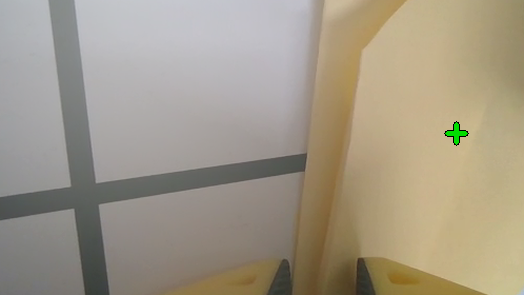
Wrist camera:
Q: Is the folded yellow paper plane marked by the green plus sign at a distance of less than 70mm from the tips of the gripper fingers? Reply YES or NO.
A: YES
